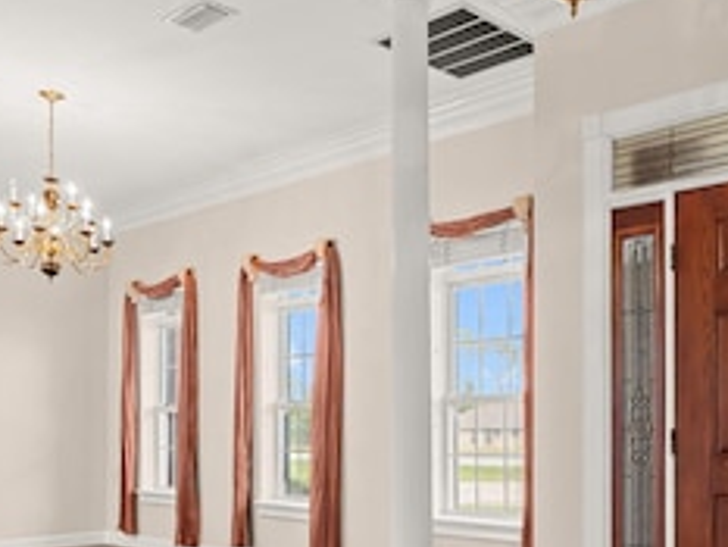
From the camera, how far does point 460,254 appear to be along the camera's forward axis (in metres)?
6.20

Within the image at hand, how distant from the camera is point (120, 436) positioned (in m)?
9.12

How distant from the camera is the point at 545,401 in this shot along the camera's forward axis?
426cm

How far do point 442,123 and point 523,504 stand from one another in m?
2.46

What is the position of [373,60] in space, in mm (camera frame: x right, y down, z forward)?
(99, -1130, 5480)

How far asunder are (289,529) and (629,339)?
3.99m

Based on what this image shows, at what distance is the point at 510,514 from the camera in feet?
19.0

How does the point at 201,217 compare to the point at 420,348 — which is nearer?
the point at 420,348

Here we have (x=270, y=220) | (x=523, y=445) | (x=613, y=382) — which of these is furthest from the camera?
(x=270, y=220)

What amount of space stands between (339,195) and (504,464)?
2359mm

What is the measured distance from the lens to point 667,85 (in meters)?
3.93

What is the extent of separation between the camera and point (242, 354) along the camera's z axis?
7661 mm

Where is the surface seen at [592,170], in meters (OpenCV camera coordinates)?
(1.02, -0.45, 4.16)

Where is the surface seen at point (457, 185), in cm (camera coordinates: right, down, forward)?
(63, -54, 616)

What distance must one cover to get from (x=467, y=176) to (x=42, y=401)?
4.83 m

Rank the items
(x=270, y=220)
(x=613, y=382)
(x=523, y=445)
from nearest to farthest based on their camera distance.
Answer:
(x=613, y=382) < (x=523, y=445) < (x=270, y=220)

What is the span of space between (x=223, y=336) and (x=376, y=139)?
2.30 m

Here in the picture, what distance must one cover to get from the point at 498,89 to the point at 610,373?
7.58 feet

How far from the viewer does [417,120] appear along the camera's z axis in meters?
4.32

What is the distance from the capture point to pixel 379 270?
6.60 meters

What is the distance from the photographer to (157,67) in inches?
227

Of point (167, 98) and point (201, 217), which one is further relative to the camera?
point (201, 217)

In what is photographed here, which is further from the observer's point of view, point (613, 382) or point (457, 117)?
point (457, 117)
